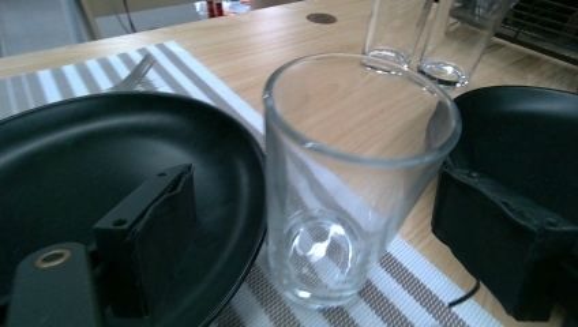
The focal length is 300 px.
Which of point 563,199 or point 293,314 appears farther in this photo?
point 563,199

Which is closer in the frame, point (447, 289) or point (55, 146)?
point (447, 289)

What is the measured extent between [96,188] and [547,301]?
0.225 metres

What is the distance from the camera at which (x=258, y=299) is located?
0.155 metres

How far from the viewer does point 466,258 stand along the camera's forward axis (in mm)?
85

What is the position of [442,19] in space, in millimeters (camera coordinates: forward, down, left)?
(288, -141, -151)

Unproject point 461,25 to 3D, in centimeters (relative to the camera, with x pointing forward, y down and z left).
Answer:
(27.6, -13.0, -16.3)

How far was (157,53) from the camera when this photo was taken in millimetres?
350

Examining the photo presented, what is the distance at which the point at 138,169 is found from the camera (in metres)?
0.208

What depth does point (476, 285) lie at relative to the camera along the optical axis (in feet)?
0.545

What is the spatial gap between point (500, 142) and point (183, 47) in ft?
1.161

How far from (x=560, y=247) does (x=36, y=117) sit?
28.8cm

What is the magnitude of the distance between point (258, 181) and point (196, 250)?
53 mm

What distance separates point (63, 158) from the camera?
208mm

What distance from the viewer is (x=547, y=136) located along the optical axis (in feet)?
0.798

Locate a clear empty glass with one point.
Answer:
[348, 205]

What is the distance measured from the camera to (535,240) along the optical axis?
6.3 cm

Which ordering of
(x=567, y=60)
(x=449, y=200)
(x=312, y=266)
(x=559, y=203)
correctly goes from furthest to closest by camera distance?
(x=567, y=60) → (x=559, y=203) → (x=312, y=266) → (x=449, y=200)
